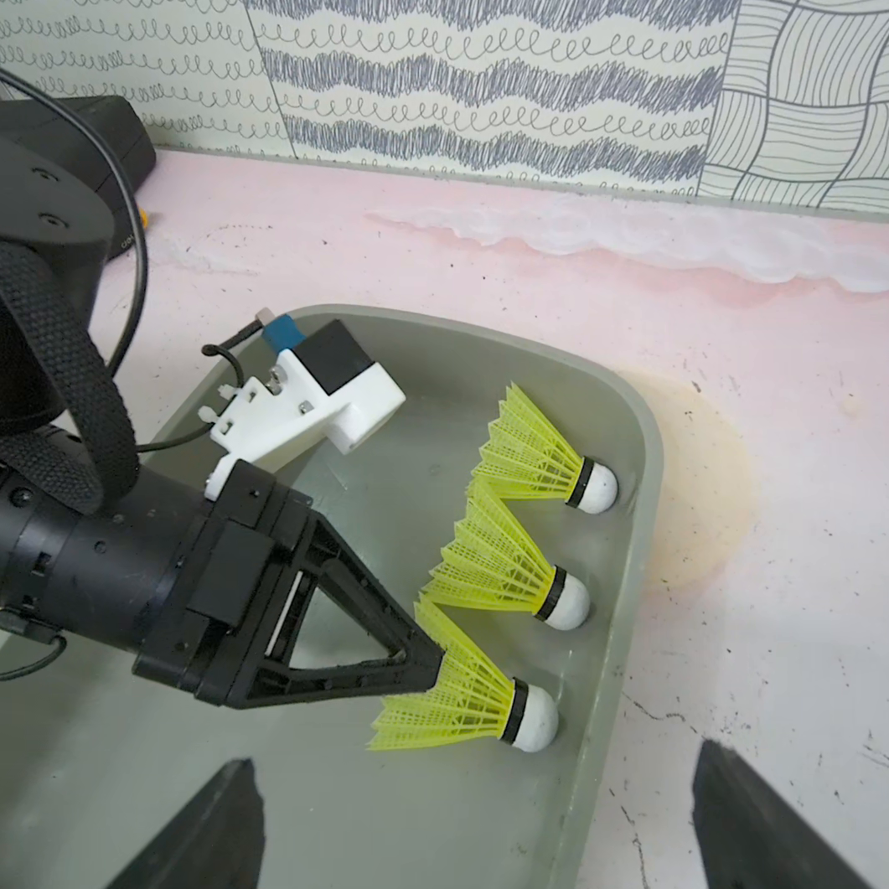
1. Say whether the near-end shuttlecock near (459,705) is less than 13 in from the pincer tips. Return a boolean.
True
